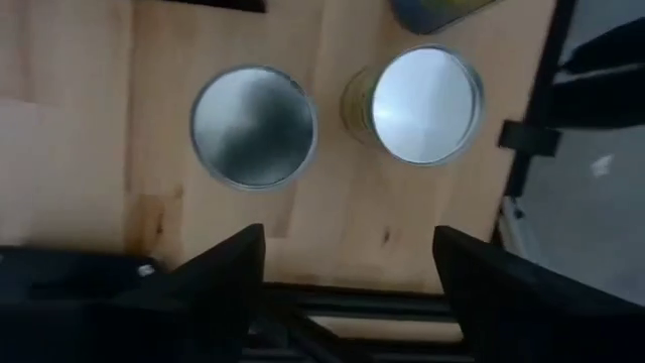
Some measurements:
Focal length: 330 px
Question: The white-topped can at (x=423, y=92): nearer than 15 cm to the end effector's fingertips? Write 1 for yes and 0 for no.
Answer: 1

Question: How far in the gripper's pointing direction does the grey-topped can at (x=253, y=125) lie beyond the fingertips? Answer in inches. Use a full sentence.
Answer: In the pointing direction, the distance still to close between the jaws and the grey-topped can at (x=253, y=125) is 3.1 in.

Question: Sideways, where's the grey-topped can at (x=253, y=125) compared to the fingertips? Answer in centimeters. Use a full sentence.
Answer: Lining my fingers up with the grey-topped can at (x=253, y=125) takes a sideways move of 4.8 cm left.

